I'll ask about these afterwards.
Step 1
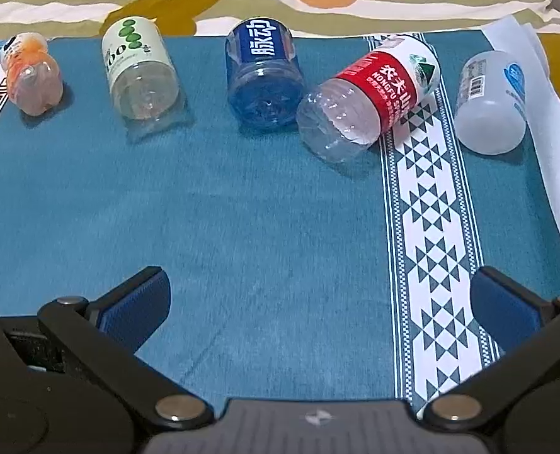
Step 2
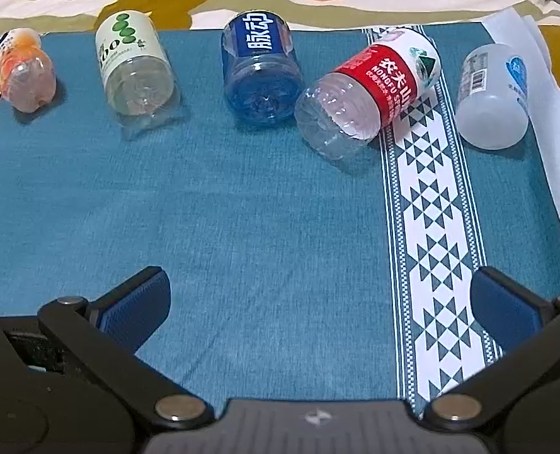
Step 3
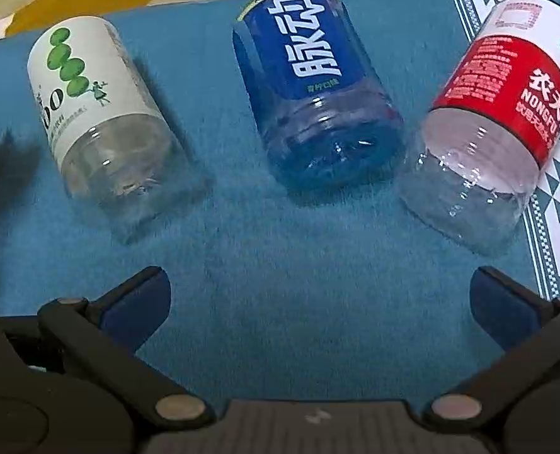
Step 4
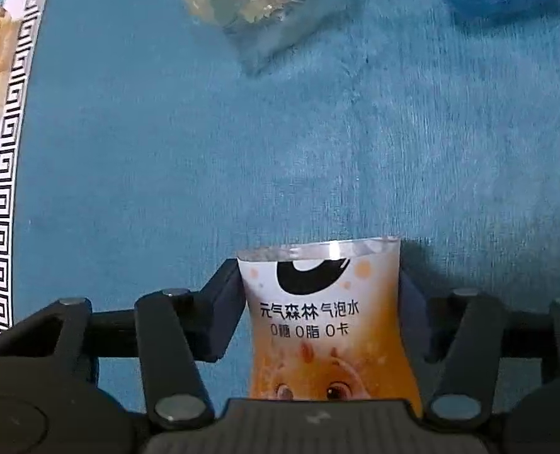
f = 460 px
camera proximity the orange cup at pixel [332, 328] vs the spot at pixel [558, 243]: the orange cup at pixel [332, 328]
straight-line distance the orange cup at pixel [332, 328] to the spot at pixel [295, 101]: 0.120 meters
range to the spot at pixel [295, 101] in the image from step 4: 0.205 meters
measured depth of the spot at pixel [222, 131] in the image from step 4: 0.219 meters
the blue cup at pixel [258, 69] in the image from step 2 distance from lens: 0.338 meters
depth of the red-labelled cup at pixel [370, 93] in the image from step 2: 0.325 meters
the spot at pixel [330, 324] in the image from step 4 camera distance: 0.118 meters
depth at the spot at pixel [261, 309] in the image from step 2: 0.306 meters
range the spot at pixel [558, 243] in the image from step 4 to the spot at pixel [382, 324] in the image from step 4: 0.091 meters
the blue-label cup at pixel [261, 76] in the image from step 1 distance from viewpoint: 0.349 meters
